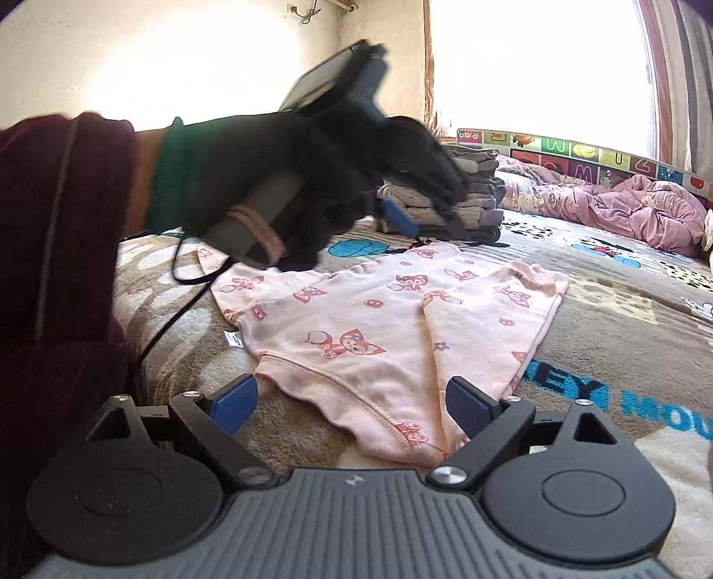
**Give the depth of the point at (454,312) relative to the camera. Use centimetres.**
25.7 cm

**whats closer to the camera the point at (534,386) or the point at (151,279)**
The point at (534,386)

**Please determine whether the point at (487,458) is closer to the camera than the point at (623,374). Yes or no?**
Yes

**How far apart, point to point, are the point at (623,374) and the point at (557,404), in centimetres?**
8.3 cm

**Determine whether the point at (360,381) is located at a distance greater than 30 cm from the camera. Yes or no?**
No

